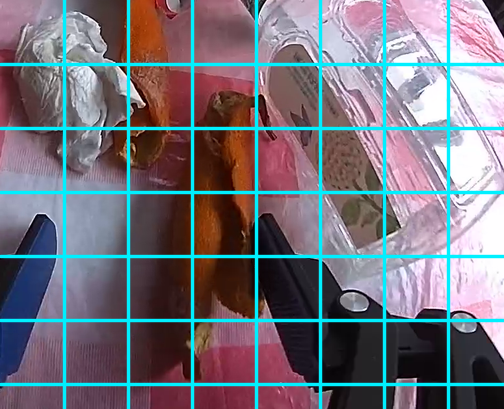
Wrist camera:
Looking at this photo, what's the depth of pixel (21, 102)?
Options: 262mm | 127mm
127mm
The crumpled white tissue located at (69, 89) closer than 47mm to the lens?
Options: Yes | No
No
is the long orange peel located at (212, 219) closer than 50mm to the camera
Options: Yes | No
No
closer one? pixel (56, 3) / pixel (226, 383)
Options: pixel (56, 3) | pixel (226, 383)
pixel (226, 383)
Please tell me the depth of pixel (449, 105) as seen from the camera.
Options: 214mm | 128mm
128mm
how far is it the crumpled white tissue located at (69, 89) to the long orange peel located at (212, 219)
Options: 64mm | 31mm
64mm
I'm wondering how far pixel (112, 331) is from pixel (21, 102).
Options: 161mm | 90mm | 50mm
90mm
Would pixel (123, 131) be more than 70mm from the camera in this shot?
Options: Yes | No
Yes
